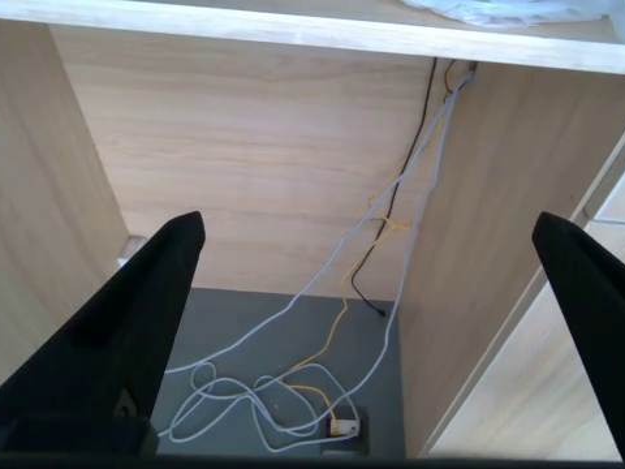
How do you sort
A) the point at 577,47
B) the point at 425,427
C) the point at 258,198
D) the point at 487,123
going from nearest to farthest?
the point at 577,47 < the point at 487,123 < the point at 425,427 < the point at 258,198

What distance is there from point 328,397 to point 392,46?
38.57 inches

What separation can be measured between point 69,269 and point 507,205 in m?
0.854

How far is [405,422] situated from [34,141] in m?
0.972

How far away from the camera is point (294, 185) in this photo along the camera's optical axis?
1001 mm

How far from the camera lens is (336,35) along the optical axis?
250mm

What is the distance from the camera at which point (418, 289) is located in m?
0.983

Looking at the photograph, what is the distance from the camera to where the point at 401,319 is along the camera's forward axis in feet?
3.815

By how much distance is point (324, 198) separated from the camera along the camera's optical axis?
1.015 meters

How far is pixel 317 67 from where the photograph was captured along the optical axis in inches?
31.62

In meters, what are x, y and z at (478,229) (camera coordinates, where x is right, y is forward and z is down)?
(0.245, 0.620, -0.006)

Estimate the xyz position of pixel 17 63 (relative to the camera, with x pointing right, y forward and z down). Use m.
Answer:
(-0.482, 0.751, -0.281)

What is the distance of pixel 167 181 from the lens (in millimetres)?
1035

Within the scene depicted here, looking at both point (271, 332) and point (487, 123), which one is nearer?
point (487, 123)

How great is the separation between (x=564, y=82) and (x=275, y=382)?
93.7 cm

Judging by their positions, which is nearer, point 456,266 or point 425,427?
point 456,266

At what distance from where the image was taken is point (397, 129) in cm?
86.8

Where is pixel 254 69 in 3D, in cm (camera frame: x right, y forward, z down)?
(-10.5, 82.1, -30.6)

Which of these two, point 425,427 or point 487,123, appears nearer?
point 487,123

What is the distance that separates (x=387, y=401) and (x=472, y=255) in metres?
0.586

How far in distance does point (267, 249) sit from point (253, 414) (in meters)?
0.413

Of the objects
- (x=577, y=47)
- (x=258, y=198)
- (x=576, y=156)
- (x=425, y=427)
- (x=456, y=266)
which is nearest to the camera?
(x=577, y=47)

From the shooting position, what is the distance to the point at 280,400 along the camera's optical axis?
1.081 metres
